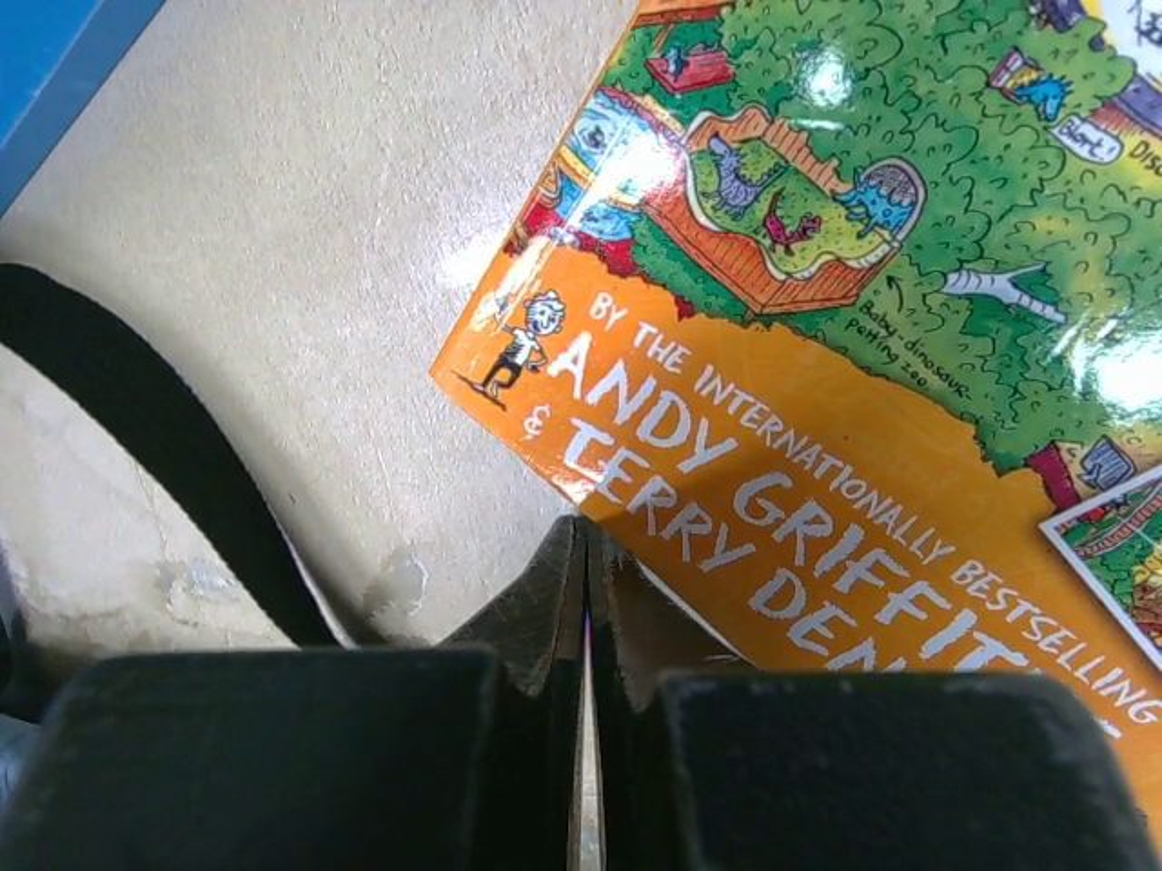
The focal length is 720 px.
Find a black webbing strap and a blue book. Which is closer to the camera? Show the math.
Black webbing strap: pixel (66, 336), depth: about 17.7 cm
Blue book: pixel (62, 46), depth: about 14.2 cm
Compare the depths: 14.2 < 17.7
Closer to the camera: blue book
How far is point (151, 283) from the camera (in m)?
0.174
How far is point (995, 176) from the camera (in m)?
0.089
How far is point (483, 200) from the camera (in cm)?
13.0
